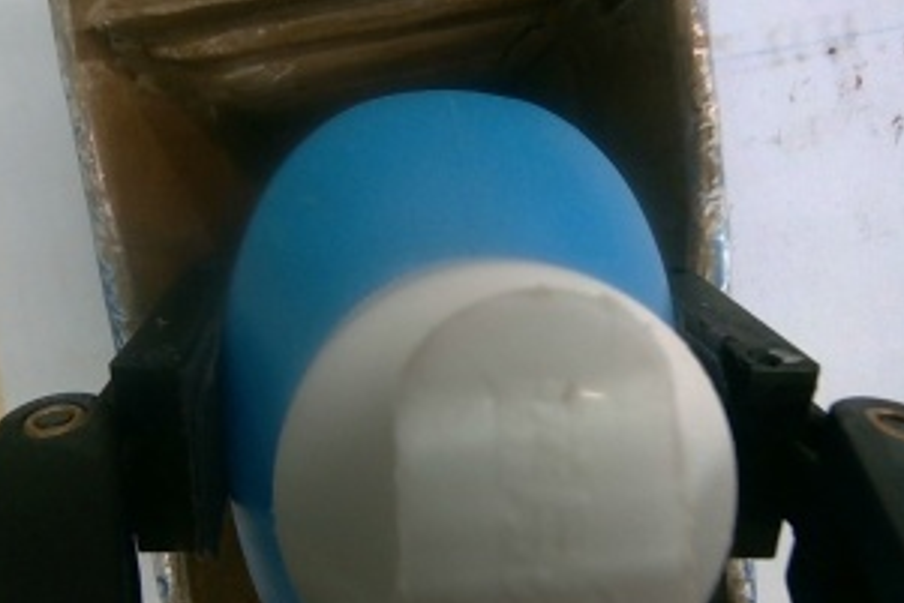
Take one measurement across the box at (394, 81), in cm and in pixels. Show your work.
Physical size ≈ 10.5 cm
Endpoints: (74, 115), (707, 49)
Apparent size = √((707 - 74)² + (115 - 49)²) = 636 px
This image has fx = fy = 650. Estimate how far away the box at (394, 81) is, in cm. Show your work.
Distance = focal length × physical size / apparent size = 650 × 10.5 / 636 = 10.7 cm
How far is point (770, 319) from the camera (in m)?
0.274
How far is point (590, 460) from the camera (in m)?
0.055
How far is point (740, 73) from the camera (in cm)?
26.9
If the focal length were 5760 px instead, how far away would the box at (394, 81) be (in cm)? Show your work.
Distance = focal length × physical size / apparent size = 5760 × 10.5 / 636 = 95.1 cm
